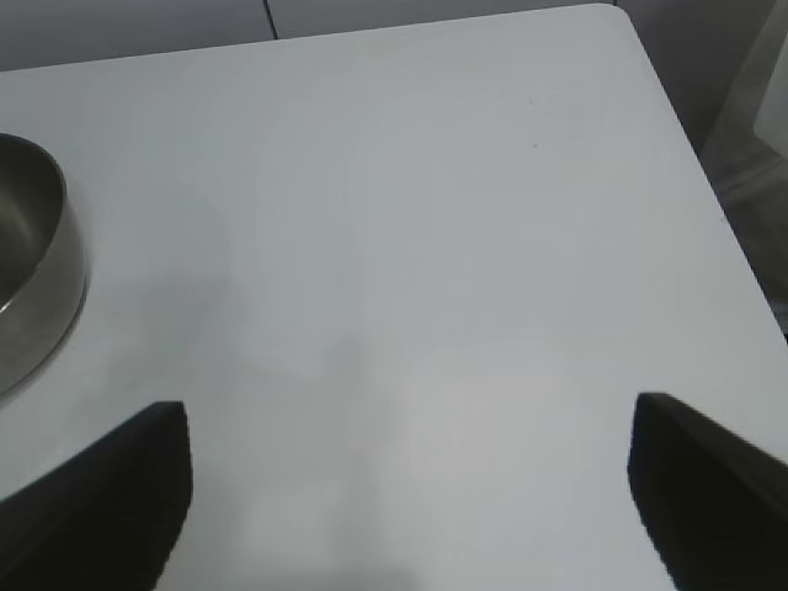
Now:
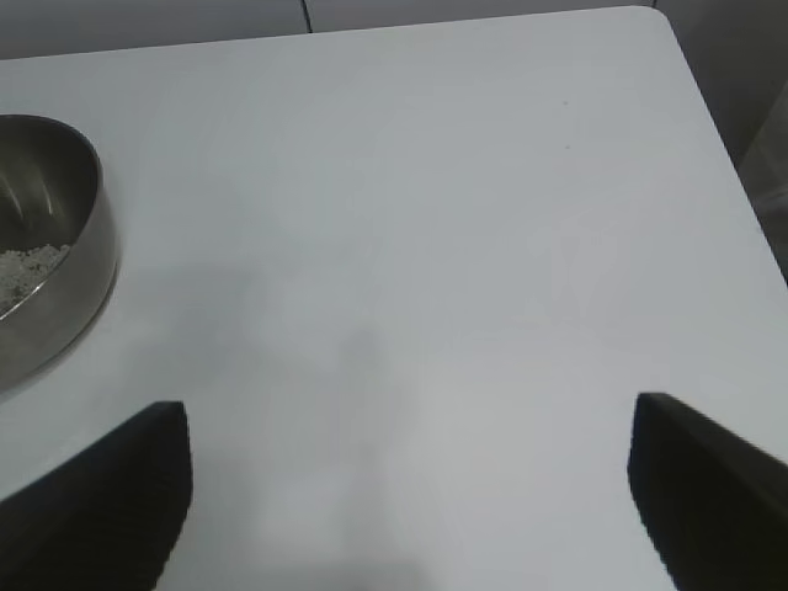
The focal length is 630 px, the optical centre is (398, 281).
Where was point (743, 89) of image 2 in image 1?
[700, 82]
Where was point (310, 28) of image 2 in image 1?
[276, 35]
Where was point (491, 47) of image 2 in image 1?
[455, 48]
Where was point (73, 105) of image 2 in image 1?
[33, 119]
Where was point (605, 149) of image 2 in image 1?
[571, 146]
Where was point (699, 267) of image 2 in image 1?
[668, 257]
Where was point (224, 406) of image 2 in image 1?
[204, 418]
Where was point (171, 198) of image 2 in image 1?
[139, 210]
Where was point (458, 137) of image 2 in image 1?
[427, 138]
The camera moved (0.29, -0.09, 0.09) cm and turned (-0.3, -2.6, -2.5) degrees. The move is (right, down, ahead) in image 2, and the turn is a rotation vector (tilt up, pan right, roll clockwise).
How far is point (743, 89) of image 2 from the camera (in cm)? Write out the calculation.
Match in image 1: (700, 82)
Lens distortion: small
Corrected for the turn = (700, 82) rotated by (0.3, 2.6, 2.5) degrees = (745, 88)
Parallax in x = 745 - 743 = 2 px, too small to triangulate
Estimated depth: about 72.2 cm
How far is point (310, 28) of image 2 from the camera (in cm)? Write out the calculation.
Match in image 1: (276, 35)
Lens distortion: small
Corrected for the turn = (276, 35) rotated by (0.3, 2.6, 2.5) degrees = (316, 29)
Parallax in x = 316 - 310 = 6 px, too small to triangulate
Estimated depth: about 66.3 cm
